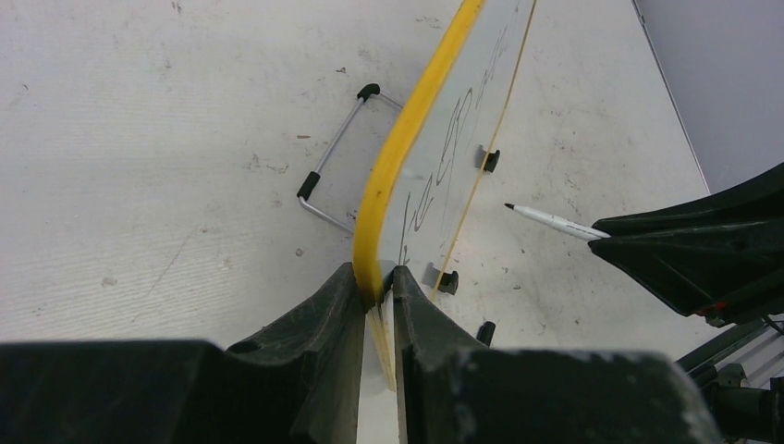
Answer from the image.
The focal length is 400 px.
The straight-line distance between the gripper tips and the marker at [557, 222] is 196 mm.
